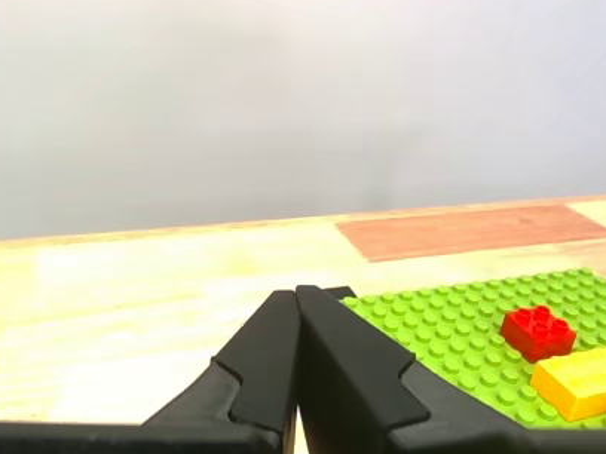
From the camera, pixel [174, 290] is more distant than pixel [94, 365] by 8.3 cm.
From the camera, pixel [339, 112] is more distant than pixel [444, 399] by 103.7 cm.
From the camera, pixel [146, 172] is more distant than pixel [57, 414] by 69.8 cm.
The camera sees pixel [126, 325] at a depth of 37.7 cm.
